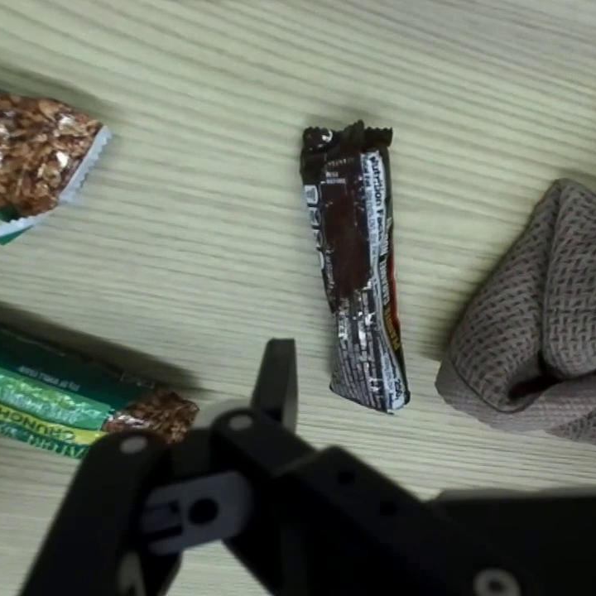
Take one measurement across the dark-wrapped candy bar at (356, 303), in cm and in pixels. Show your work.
Actual size: about 11.8 cm
Edge pixels: (344, 127), (363, 406)
Size in pixels = sqrt((363 - 344)^2 + (406 - 127)^2) = 280 px
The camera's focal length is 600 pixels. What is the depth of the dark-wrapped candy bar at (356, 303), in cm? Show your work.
Distance from the camera = focal length * actual size / size in pixels = 600 * 11.8 / 280 = 25.3 cm
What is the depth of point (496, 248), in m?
0.268
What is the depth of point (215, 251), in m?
0.252
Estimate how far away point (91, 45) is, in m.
0.215
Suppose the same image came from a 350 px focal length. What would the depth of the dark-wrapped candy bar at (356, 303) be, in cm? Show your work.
Distance from the camera = focal length * actual size / size in pixels = 350 * 11.8 / 280 = 14.8 cm
